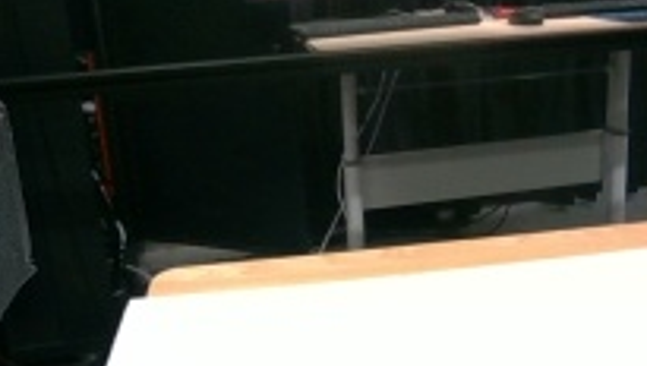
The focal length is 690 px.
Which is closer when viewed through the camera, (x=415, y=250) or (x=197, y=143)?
(x=415, y=250)

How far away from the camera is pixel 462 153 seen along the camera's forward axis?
1.979 m

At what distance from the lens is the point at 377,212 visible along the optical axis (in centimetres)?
232.5

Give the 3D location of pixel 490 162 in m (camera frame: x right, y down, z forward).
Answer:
(0.480, -0.061, 1.981)

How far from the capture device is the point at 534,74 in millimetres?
2407

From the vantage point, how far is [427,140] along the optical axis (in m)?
2.489

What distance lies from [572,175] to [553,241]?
1487 millimetres

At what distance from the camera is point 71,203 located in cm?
159.1

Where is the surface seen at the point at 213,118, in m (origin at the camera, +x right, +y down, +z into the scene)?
(-0.345, -0.203, 2.126)

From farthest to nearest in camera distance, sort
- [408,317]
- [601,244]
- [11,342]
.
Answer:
[11,342]
[601,244]
[408,317]

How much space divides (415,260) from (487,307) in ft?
0.486

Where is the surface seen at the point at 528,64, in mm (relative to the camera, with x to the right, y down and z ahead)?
(721, -419, 2412)

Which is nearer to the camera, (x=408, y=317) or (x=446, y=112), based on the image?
(x=408, y=317)

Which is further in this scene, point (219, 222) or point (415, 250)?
point (219, 222)

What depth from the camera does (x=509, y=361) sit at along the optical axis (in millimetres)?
405

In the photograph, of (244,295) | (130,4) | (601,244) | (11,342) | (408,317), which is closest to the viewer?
(408,317)

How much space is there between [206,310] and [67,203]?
3.990 feet

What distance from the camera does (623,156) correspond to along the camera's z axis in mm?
2042

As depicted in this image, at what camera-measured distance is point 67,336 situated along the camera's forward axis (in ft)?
5.563

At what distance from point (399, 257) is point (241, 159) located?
155.8 centimetres

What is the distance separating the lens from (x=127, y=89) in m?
1.154

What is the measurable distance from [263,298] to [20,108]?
1216 mm

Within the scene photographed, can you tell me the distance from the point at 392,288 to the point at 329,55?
2.505 feet
